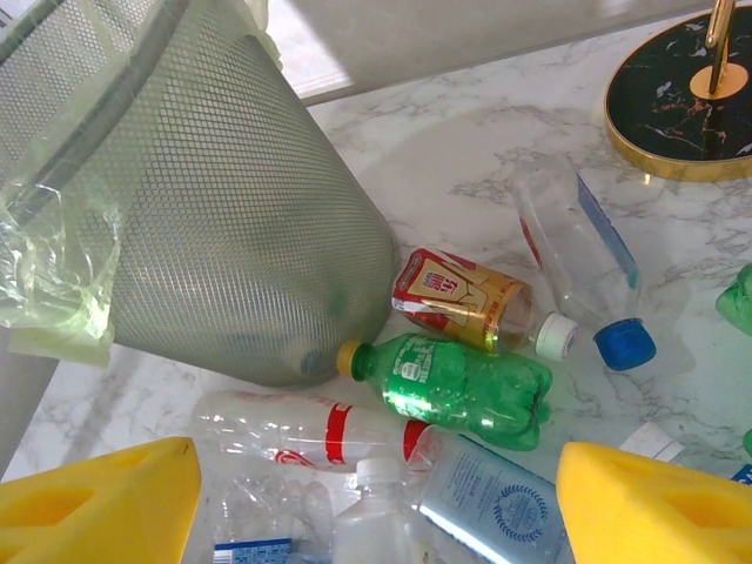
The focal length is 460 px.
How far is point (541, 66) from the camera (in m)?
0.465
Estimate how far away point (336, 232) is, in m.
0.335
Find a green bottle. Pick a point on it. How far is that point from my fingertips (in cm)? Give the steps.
Where the fingertips would meet: pixel (378, 464), depth ≈ 9.3 cm
Green bottle: pixel (448, 384), depth ≈ 30.5 cm
Ahead = object depth - fingertip depth = 30.5 - 9.3 = 21.2 cm
Right of the fingertips ≈ 4.7 cm
Down from the fingertips ≈ 2.9 cm
Distance = √(ahead² + right² + down²) = √(21.2² + 4.7² + 2.9²) = 21.9 cm
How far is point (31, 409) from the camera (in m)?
0.655
